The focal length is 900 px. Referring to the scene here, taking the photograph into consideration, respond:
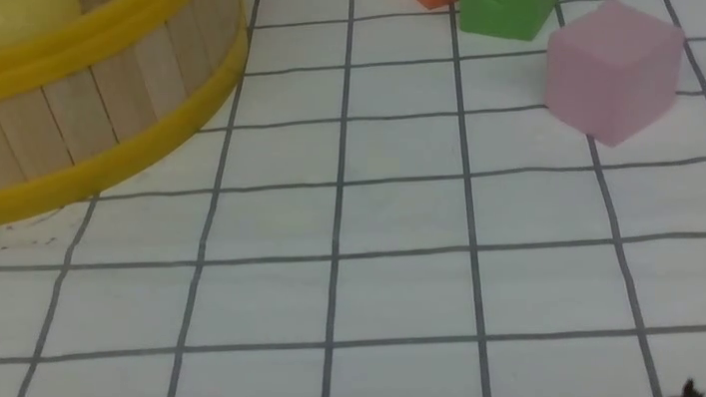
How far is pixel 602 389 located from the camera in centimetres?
25.6

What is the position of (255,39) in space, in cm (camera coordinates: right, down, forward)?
(-4.6, -7.5, 43.4)

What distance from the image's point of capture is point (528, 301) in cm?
28.6

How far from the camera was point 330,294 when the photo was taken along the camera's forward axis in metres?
0.300

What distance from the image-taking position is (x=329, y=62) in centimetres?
40.6

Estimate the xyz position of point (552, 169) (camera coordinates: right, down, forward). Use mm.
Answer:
(73, -11, 331)

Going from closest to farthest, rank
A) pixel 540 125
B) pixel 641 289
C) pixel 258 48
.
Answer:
pixel 641 289 → pixel 540 125 → pixel 258 48

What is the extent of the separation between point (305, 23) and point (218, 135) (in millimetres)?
90

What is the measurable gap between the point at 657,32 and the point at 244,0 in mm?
218

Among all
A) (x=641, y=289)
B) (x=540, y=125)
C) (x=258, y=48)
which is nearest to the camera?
(x=641, y=289)

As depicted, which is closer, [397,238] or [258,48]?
[397,238]

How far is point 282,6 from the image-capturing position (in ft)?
1.489

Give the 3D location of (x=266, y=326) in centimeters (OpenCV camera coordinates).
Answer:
(-2.8, 4.2, 29.3)

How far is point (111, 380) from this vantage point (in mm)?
286

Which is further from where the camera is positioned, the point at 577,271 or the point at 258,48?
the point at 258,48

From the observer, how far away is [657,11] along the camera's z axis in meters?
0.406

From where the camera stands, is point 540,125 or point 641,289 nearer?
point 641,289

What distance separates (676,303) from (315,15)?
0.235 m

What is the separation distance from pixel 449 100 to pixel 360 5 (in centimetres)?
9.6

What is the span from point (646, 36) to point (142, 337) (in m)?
0.205

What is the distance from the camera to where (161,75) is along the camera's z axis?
353mm

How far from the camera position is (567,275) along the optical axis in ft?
0.958

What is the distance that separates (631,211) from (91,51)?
19.7cm
